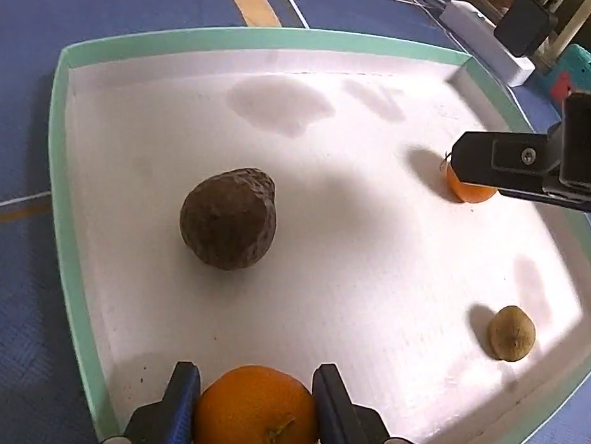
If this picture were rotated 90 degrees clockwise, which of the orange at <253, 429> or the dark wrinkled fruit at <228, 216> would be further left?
the orange
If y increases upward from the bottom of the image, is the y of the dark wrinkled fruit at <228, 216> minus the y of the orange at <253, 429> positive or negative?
positive
